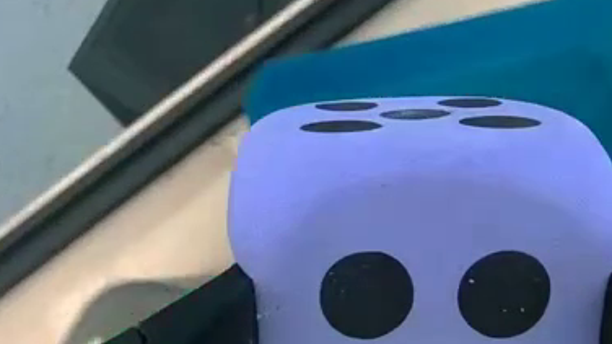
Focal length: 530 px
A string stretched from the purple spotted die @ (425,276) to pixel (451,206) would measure 13 millimetres.
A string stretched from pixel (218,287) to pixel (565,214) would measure 60 millimetres.
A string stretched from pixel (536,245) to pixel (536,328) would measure 15 millimetres.
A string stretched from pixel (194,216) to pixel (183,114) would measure 53 millimetres.
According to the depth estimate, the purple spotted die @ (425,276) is 88 millimetres from the camera.
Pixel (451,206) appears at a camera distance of 85 millimetres.
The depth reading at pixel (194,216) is 281 millimetres.
